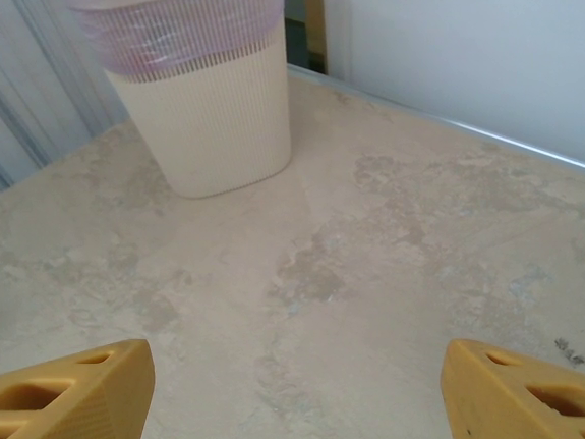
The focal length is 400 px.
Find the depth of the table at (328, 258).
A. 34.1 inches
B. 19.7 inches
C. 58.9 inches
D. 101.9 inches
B. 19.7 inches
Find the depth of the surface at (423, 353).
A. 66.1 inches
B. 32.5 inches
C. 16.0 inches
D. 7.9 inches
C. 16.0 inches
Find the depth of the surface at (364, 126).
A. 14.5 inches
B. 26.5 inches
B. 26.5 inches
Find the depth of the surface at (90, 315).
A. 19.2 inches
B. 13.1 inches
A. 19.2 inches
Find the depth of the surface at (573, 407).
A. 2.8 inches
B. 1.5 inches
A. 2.8 inches
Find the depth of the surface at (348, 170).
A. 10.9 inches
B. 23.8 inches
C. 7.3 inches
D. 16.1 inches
B. 23.8 inches
